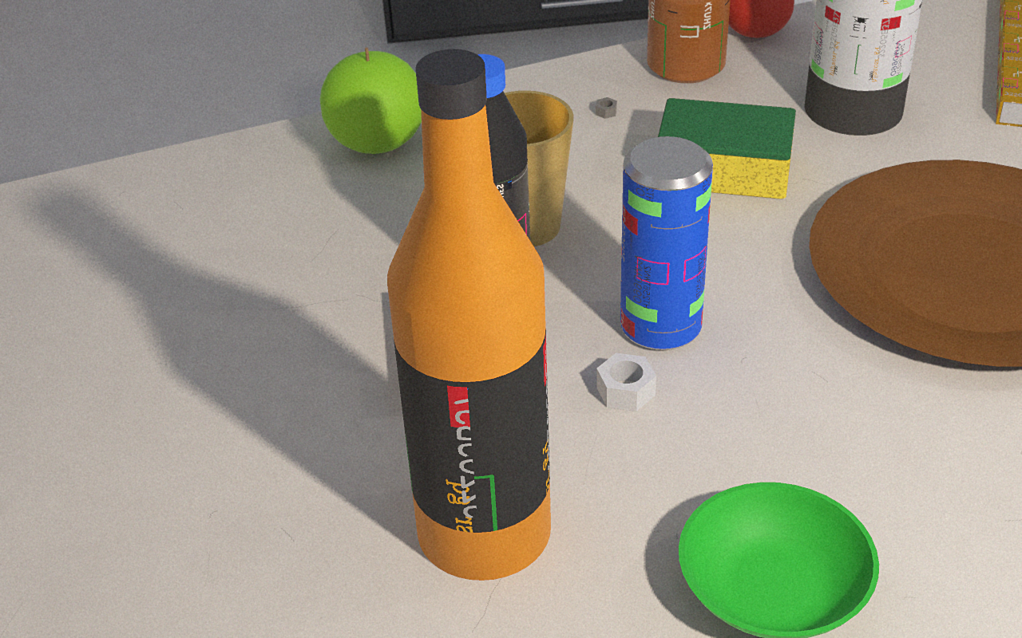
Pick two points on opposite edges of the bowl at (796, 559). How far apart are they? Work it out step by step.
True span ≈ 10.4 cm
Edges: (679, 559), (878, 559)
Span in the image = 878 - 679 = 199 px
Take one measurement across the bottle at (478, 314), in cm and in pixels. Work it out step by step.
True span ≈ 7.4 cm
Edges: (391, 317), (544, 312)
Span in the image = √((544 - 391)² + (317 - 312)²) = 153 px
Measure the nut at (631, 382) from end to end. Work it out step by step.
True span ≈ 3.6 cm
Edges: (596, 378), (655, 385)
Span in the image = √((655 - 596)² + (385 - 378)²) = 59 px
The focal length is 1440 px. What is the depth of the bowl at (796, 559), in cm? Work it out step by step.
Distance from the camera = focal length × true span / span in the image = 1440 × 10.4 / 199 = 75.3 cm
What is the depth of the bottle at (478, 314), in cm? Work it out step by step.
Distance from the camera = focal length × true span / span in the image = 1440 × 7.4 / 153 = 69.6 cm
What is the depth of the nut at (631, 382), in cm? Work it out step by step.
Distance from the camera = focal length × true span / span in the image = 1440 × 3.6 / 59 = 87.9 cm
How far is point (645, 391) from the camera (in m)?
0.878
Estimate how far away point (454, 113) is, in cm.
61.6
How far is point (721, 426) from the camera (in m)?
0.869
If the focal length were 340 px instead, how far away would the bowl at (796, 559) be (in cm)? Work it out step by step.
Distance from the camera = focal length × true span / span in the image = 340 × 10.4 / 199 = 17.8 cm
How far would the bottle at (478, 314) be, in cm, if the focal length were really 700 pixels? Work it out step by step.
Distance from the camera = focal length × true span / span in the image = 700 × 7.4 / 153 = 33.9 cm
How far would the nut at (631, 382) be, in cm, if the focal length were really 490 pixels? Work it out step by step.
Distance from the camera = focal length × true span / span in the image = 490 × 3.6 / 59 = 29.9 cm
